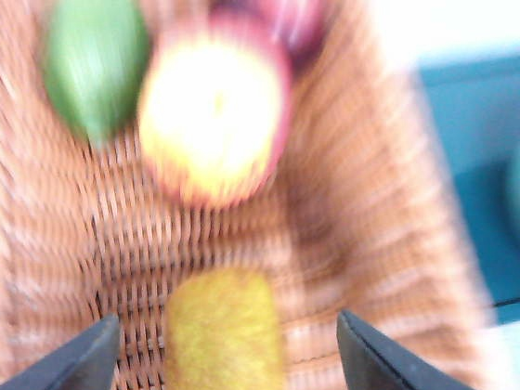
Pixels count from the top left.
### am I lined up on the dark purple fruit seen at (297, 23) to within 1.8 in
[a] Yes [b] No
b

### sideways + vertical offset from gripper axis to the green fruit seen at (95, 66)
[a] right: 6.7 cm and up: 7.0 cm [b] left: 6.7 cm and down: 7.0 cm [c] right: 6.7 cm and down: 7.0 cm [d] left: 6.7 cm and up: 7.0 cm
d

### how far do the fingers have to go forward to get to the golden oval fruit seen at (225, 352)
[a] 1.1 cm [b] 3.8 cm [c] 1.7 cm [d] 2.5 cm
b

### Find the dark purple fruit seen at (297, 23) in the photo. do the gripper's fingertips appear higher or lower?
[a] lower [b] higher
a

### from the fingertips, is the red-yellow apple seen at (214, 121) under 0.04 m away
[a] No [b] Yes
a

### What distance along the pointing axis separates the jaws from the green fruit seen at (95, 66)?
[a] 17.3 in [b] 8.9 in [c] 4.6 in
c

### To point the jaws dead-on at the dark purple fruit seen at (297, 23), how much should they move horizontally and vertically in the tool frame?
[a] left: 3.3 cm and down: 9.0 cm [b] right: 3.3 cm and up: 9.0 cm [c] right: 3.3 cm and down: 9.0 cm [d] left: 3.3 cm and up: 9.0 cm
b

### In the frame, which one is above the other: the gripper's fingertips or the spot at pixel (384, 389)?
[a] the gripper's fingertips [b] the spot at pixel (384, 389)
a

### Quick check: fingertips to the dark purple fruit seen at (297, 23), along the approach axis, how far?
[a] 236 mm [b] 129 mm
b

